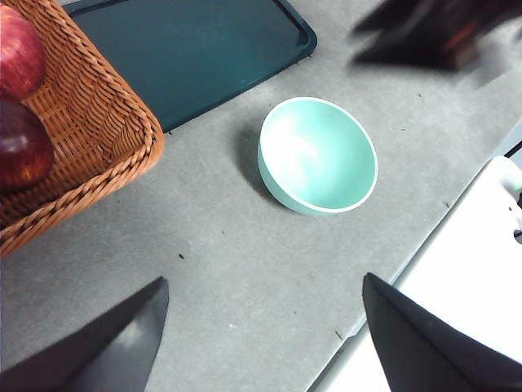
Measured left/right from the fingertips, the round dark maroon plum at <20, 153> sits 17cm to the left.
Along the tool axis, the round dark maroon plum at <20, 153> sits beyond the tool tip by 14cm.
